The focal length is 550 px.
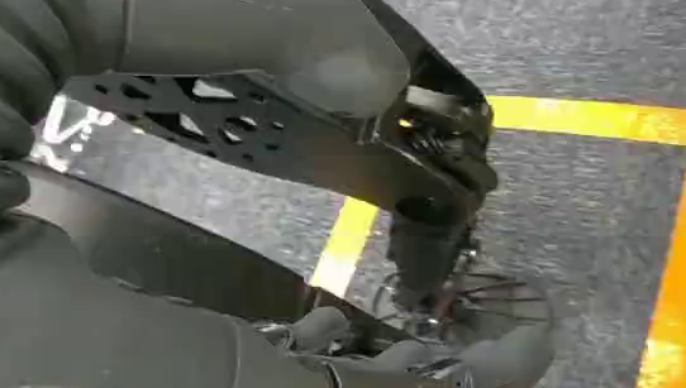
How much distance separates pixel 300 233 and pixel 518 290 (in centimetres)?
33.5

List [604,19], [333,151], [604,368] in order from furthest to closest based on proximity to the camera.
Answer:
1. [604,19]
2. [604,368]
3. [333,151]

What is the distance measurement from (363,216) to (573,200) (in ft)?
0.971

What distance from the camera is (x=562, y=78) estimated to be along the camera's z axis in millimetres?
762

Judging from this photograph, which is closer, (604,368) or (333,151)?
(333,151)

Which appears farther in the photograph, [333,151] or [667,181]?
[667,181]

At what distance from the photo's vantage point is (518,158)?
28.96 inches

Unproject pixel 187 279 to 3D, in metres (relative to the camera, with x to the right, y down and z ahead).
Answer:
(-0.063, 0.036, 0.234)

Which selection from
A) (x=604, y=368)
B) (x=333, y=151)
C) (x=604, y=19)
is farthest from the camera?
(x=604, y=19)

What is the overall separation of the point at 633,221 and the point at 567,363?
193 mm

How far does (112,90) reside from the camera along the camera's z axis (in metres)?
0.307

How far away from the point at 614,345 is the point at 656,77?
37.3 cm

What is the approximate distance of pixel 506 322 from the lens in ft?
2.102

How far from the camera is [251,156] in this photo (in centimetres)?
33.4

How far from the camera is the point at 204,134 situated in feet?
1.062

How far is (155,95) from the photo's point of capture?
302mm

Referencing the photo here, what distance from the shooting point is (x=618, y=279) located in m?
0.616

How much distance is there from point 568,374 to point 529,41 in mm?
493

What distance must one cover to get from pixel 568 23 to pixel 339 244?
0.480 metres

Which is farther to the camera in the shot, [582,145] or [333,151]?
[582,145]

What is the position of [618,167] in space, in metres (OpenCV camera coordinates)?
(0.357, -0.035, 0.674)

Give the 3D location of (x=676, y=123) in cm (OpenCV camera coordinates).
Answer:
(43.4, -9.3, 66.6)

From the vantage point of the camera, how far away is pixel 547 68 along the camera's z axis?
30.71 inches
